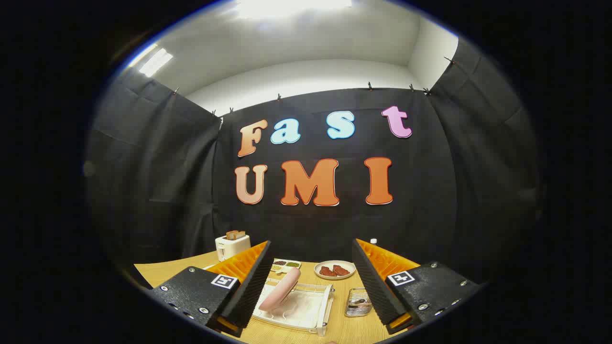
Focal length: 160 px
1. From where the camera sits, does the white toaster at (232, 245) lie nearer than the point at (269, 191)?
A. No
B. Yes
B
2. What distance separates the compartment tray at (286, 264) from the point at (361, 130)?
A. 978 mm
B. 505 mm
A
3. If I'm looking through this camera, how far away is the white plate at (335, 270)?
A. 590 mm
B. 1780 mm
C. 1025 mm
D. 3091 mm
A
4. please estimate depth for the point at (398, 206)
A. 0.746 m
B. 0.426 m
A
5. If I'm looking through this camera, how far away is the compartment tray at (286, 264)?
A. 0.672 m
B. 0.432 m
A
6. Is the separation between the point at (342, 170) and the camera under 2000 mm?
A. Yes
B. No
A
